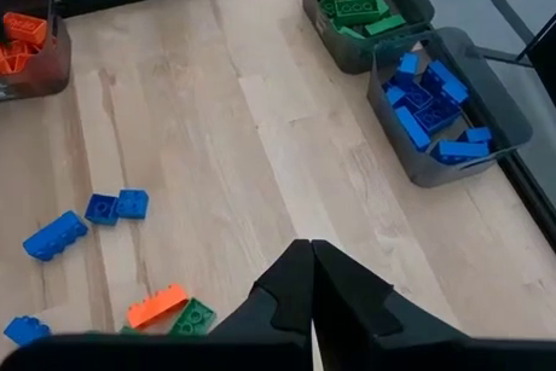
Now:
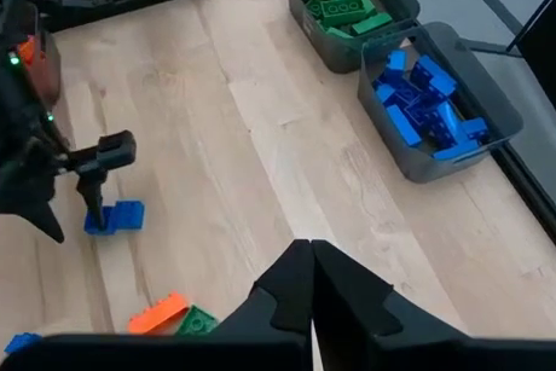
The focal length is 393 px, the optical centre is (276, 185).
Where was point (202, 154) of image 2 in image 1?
[209, 147]
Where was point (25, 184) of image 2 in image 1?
moved
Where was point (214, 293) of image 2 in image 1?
[214, 286]
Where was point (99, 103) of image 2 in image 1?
[108, 91]
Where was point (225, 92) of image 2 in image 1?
[235, 87]
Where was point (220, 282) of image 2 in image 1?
[220, 276]
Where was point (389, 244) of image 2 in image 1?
[391, 247]
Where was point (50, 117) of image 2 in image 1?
moved
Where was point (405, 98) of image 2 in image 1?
[415, 102]
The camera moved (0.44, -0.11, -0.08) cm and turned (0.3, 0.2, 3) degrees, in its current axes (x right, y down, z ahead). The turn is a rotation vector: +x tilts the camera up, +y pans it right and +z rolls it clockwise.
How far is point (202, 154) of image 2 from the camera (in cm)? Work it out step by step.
Match in image 1: (209, 147)
Lens distortion: small
With the camera's turn undone = (209, 147) rotated by (-0.3, -0.2, -3) degrees = (206, 153)
Shift in x = 206 − 202 = 4 px, too small to triangulate
Depth ≈ 54.5 cm
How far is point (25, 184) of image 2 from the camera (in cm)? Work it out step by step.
Match in image 1: it moved, so can't triangulate
Depth ≈ 34.2 cm
